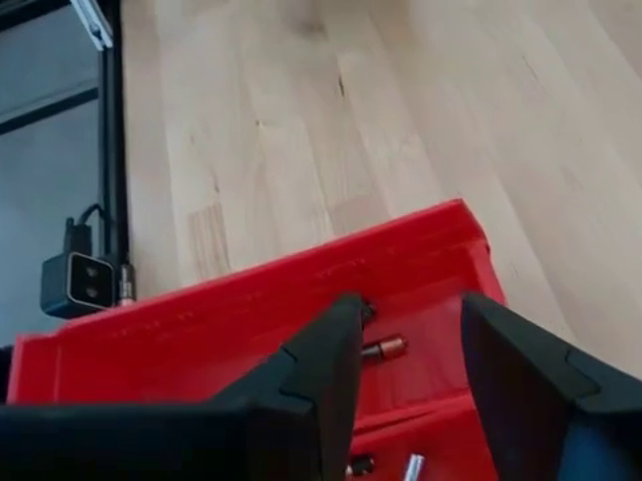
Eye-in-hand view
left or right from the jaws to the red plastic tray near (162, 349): Left
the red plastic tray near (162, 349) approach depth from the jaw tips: 7 inches
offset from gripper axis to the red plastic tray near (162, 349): Left: 6 inches, down: 5 inches
